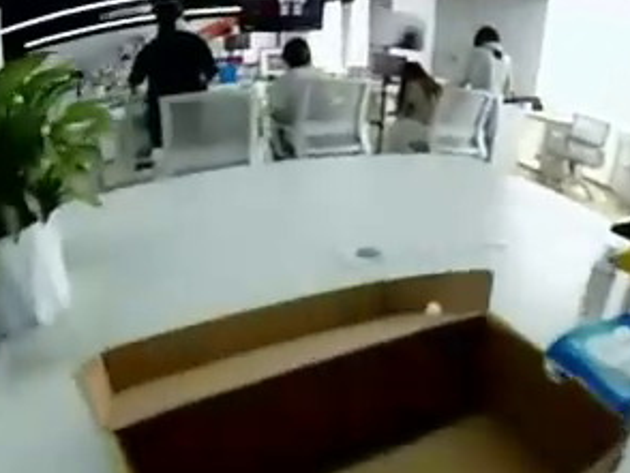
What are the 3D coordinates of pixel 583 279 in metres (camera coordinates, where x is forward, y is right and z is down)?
(0.620, 0.417, 0.040)

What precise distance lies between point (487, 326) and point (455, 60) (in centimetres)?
628.8

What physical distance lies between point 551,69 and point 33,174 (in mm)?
5611

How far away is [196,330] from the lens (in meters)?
0.399

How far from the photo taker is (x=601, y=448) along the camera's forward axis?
0.235 metres

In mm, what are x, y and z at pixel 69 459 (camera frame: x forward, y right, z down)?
(300, -208, 166)

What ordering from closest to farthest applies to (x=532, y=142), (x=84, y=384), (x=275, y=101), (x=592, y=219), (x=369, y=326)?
1. (x=84, y=384)
2. (x=369, y=326)
3. (x=592, y=219)
4. (x=275, y=101)
5. (x=532, y=142)

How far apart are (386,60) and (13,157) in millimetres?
3651

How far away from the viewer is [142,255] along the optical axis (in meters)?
0.656

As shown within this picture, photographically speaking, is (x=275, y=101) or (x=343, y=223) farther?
(x=275, y=101)

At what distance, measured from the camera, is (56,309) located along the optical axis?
521mm

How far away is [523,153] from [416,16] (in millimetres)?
1958

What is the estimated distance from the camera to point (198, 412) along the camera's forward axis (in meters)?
0.249

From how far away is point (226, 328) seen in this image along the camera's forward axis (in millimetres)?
410

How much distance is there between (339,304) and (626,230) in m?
0.285

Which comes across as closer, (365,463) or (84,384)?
(84,384)

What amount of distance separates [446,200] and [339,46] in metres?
6.181

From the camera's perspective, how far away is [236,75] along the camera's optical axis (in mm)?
5558

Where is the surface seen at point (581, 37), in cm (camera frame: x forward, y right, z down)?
(426.4, 289.8, -260.3)

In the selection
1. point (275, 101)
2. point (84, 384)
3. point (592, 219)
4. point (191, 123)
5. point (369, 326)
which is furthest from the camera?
point (275, 101)

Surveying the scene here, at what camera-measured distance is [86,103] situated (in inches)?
21.69

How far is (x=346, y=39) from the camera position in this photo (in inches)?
253.21

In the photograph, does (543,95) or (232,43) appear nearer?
(543,95)
